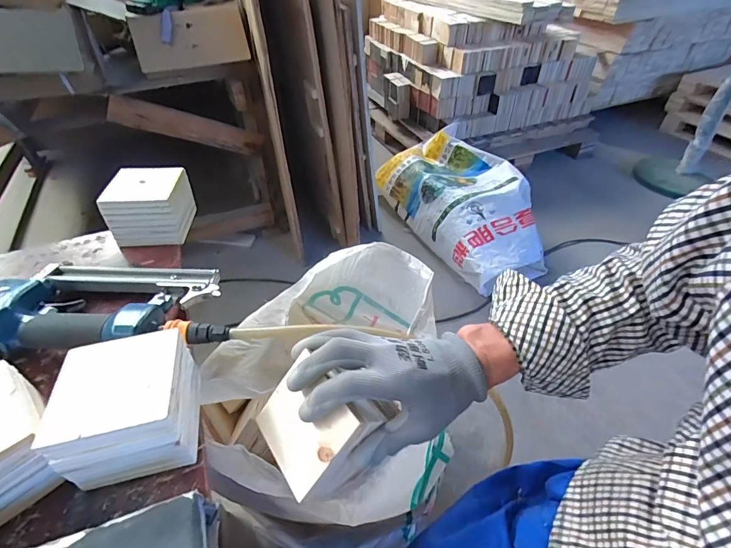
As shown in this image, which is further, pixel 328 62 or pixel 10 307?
pixel 328 62

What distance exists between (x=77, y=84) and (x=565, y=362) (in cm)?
129.6

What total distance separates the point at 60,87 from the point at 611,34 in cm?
229.0

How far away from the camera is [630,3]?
6.064ft

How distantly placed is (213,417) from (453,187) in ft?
3.665

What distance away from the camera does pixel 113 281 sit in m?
0.472

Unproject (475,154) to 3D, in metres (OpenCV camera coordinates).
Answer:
(0.439, -0.479, 1.576)

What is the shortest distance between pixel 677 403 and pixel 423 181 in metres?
1.014

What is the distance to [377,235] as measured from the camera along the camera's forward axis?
1.572m

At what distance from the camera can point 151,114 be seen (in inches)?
44.44

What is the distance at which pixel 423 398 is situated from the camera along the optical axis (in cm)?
32.4

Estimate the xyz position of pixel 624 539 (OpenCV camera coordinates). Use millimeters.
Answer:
(211, 216, 321)

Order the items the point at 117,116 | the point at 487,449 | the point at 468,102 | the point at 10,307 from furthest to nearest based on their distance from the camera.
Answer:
the point at 468,102, the point at 117,116, the point at 487,449, the point at 10,307

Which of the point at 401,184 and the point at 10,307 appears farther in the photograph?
the point at 401,184

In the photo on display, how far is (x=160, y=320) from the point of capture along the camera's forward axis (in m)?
0.413

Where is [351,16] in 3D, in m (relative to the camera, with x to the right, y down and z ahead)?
(-0.039, -0.706, 1.077)

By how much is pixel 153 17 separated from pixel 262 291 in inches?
32.06

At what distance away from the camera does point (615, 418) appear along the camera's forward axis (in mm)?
1046

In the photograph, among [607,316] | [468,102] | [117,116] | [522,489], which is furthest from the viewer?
[468,102]

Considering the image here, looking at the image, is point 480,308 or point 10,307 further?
point 480,308

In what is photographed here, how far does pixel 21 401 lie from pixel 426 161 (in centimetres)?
153.8

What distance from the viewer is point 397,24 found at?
190.9 cm

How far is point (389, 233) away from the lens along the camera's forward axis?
5.176 feet
